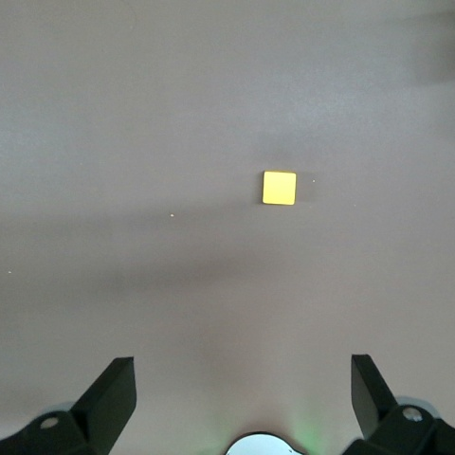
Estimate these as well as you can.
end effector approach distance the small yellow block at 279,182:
417 millimetres
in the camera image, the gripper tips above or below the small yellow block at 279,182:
below
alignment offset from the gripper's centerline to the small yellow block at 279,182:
right 32 millimetres; up 84 millimetres
